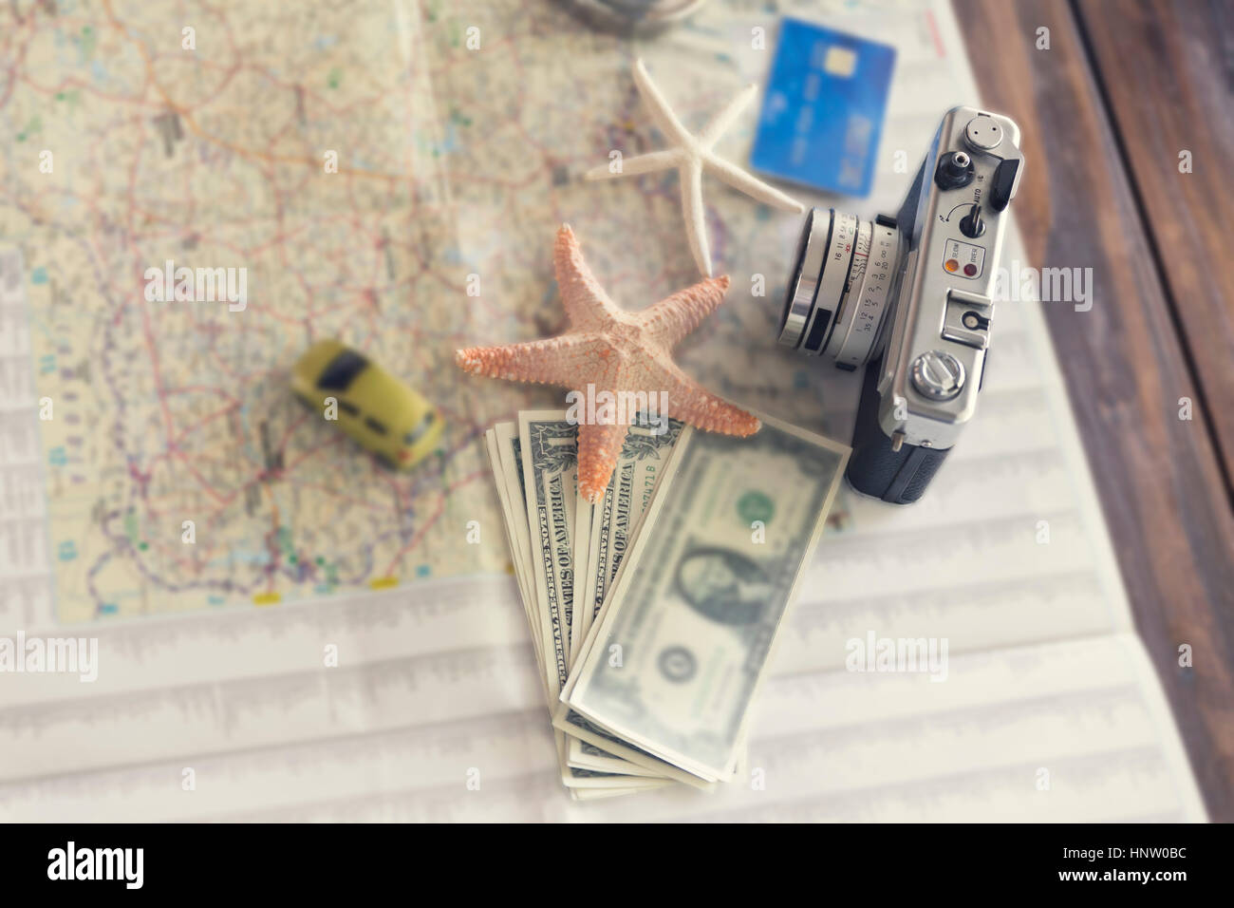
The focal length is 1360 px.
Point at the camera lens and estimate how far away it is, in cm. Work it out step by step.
Position in the image: (839, 287)
Opposite edges: (825, 354), (855, 215)
Size in pixels = √((855 - 825)² + (354 - 215)²) = 142 px
Physical size ≈ 5.7 cm
Depth = focal length · physical size / size in pixels = 1360 · 5.7 / 142 = 54.6 cm
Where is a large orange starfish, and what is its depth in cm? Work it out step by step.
Position in the image: (615, 360)
Opposite edges: (459, 349), (757, 422)
Size in pixels = √((757 - 459)² + (422 - 349)²) = 307 px
Physical size ≈ 12.5 cm
Depth = focal length · physical size / size in pixels = 1360 · 12.5 / 307 = 55.4 cm
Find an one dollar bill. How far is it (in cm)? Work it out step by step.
Position in the image: (703, 596)
Opposite edges: (625, 755), (788, 426)
Size in pixels = √((788 - 625)² + (755 - 426)²) = 367 px
Physical size ≈ 15.3 cm
Depth = focal length · physical size / size in pixels = 1360 · 15.3 / 367 = 56.7 cm
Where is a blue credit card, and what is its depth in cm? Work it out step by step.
Position in the image: (823, 109)
Opposite edges: (813, 187), (834, 31)
Size in pixels = √((834 - 813)² + (187 - 31)²) = 157 px
Physical size ≈ 7.1 cm
Depth = focal length · physical size / size in pixels = 1360 · 7.1 / 157 = 61.5 cm
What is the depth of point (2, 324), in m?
0.577
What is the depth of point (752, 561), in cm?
57.0
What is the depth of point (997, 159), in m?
0.511
